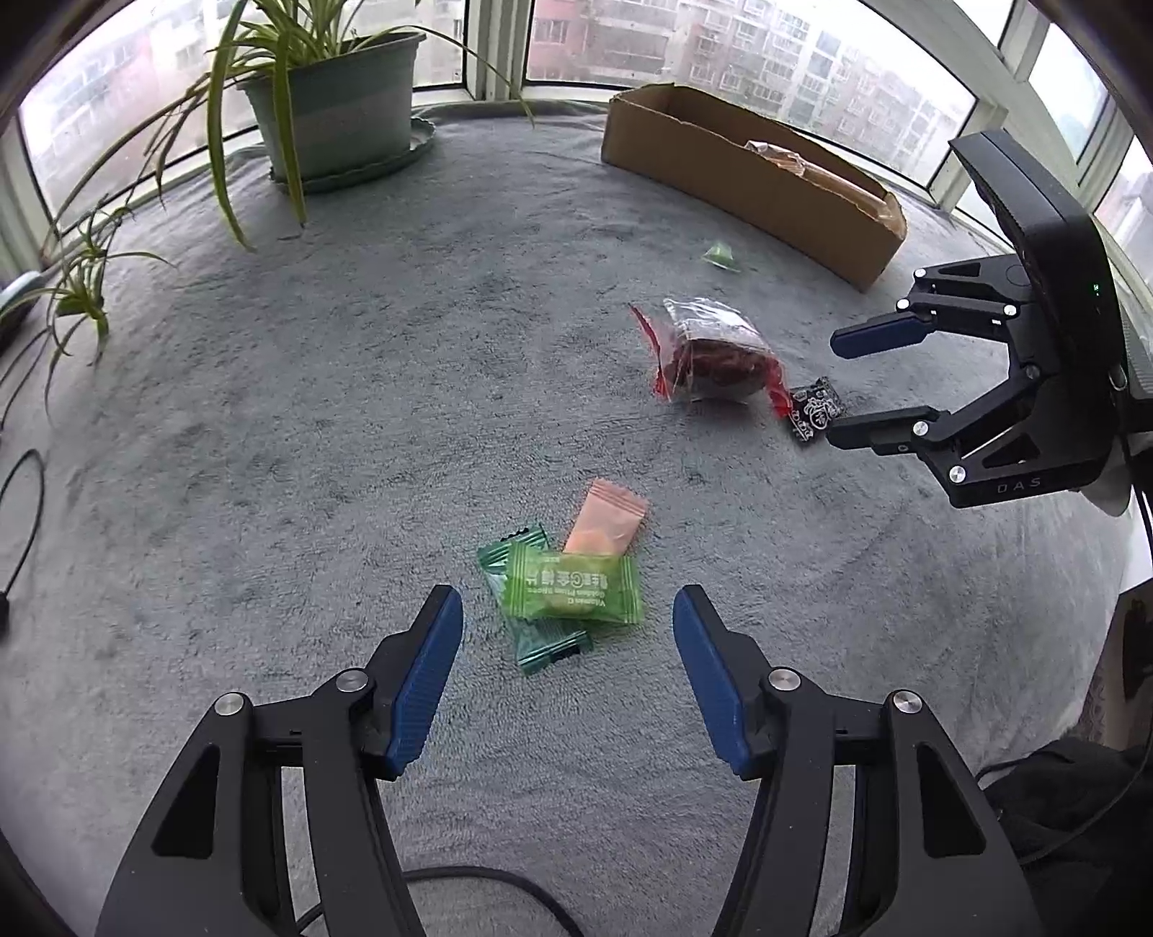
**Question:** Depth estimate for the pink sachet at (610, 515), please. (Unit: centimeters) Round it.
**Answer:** 16

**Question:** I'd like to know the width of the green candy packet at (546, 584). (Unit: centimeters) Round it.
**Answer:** 2

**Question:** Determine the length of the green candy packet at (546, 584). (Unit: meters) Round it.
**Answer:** 0.05

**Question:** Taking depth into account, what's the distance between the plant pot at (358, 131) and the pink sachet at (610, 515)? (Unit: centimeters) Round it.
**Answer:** 32

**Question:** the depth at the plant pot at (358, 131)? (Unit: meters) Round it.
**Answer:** 0.22

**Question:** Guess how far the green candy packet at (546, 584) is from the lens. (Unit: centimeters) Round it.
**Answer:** 14

